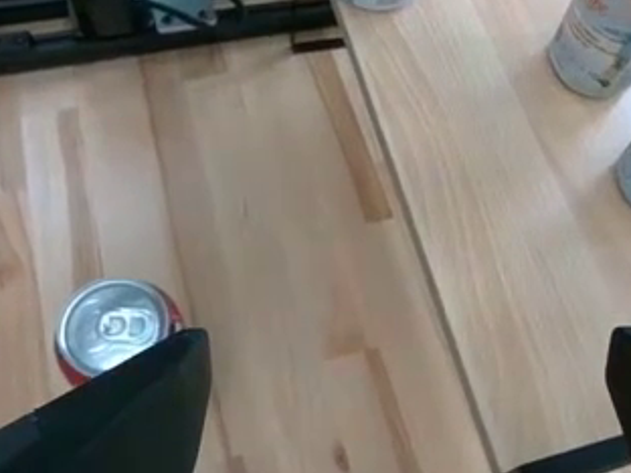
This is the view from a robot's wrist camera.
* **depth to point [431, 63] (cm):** 40.0
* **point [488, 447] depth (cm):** 29.7
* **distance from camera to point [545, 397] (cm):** 30.6
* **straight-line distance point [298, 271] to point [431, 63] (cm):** 18.0
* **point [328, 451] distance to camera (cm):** 43.2
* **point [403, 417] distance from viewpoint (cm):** 44.4
